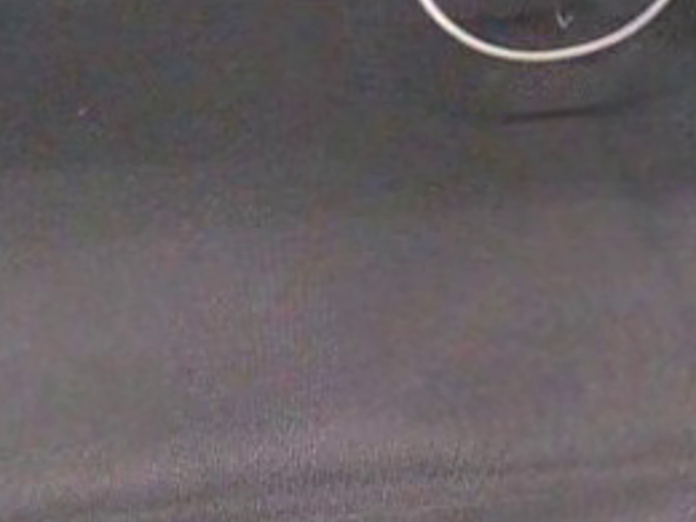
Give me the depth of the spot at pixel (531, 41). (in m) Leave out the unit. 0.36
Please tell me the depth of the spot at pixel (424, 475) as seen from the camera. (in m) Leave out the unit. 0.25
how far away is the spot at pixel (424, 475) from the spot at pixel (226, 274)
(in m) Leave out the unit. 0.09
